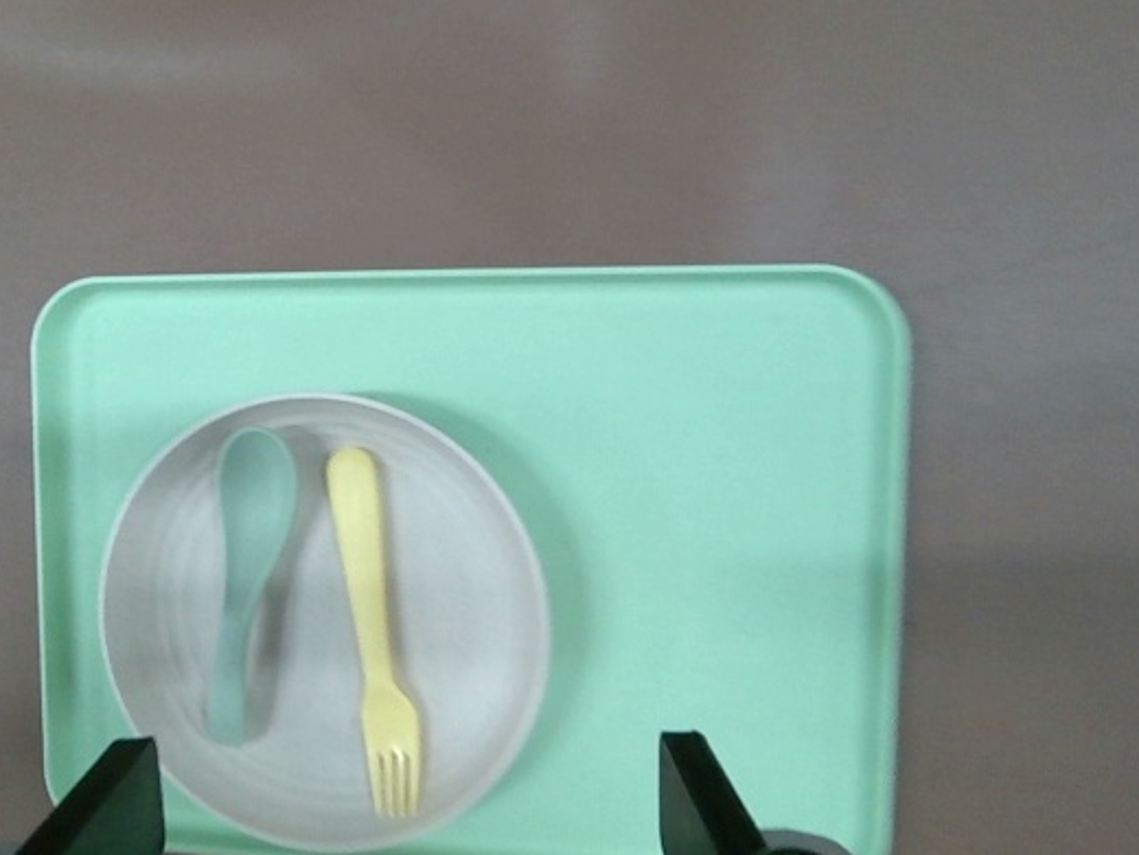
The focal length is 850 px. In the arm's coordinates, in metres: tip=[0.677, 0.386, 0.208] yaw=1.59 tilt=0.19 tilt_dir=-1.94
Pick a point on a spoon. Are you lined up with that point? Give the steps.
Spoon: pixel (255, 459)
Spot straight below the gripper: (520, 559)
Offset right in the image ≈ -0.109 m
Offset up in the image ≈ 0.044 m
Image right, in the arm's axes = (cos(yaw), sin(yaw)) = (cos(1.59), sin(1.59)) = (-0.019, 1.000)
Image up, in the arm's axes = (-sin(yaw), cos(yaw)) = (-1.000, -0.019)
Move = offset right × image right + offset up × image up = -0.109 × (-0.019, 1.000) + 0.044 × (-1.000, -0.019) = (-0.042, -0.110) m
Goal = tip + move = (0.677, 0.386) + (-0.042, -0.110) = (0.635, 0.276) m
Length of the move = √((-0.042)² + (-0.110)²) = 0.118 m
Lined up (within 0.02 m)? 0.118 ≥ 0.02, so no
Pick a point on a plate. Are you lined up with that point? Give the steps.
Plate: pixel (469, 606)
Spot straight below the gripper: (520, 559)
Offset right in the image ≈ -0.022 m
Offset up in the image ≈ -0.022 m
Image right, in the arm's axes = (cos(yaw), sin(yaw)) = (cos(1.59), sin(1.59)) = (-0.019, 1.000)
Image up, in the arm's axes = (-sin(yaw), cos(yaw)) = (-1.000, -0.019)
Move = offset right × image right + offset up × image up = -0.022 × (-0.019, 1.000) + (-0.022) × (-1.000, -0.019) = (0.022, -0.022) m
Goal = tip + move = (0.677, 0.386) + (0.022, -0.022) = (0.699, 0.364) m
Length of the move = √(0.022² + (-0.022)²) = 0.031 m
Lined up (within 0.02 m)? 0.031 ≥ 0.02, so no
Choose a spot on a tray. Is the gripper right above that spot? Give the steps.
Tray: pixel (688, 430)
Spot straight below the gripper: (520, 559)
Offset right in the image ≈ 0.070 m
Offset up in the image ≈ 0.054 m
Image right, in the arm's axes = (cos(yaw), sin(yaw)) = (cos(1.59), sin(1.59)) = (-0.019, 1.000)
Image up, in the arm's axes = (-sin(yaw), cos(yaw)) = (-1.000, -0.019)
Move = offset right × image right + offset up × image up = 0.070 × (-0.019, 1.000) + 0.054 × (-1.000, -0.019) = (-0.055, 0.069) m
Goal = tip + move = (0.677, 0.386) + (-0.055, 0.069) = (0.622, 0.455) m
Length of the move = √((-0.055)² + 0.069²) = 0.088 m
Lined up (within 0.02 m)? 0.088 ≥ 0.02, so no
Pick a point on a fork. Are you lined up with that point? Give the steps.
Fork: pixel (353, 474)
Spot straight below the gripper: (520, 559)
Offset right in the image ≈ -0.070 m
Offset up in the image ≈ 0.036 m
Image right, in the arm's axes = (cos(yaw), sin(yaw)) = (cos(1.59), sin(1.59)) = (-0.019, 1.000)
Image up, in the arm's axes = (-sin(yaw), cos(yaw)) = (-1.000, -0.019)
Move = offset right × image right + offset up × image up = -0.070 × (-0.019, 1.000) + 0.036 × (-1.000, -0.019) = (-0.035, -0.071) m
Goal = tip + move = (0.677, 0.386) + (-0.035, -0.071) = (0.642, 0.315) m
Length of the move = √((-0.035)² + (-0.071)²) = 0.079 m
Lined up (within 0.02 m)? 0.079 ≥ 0.02, so no
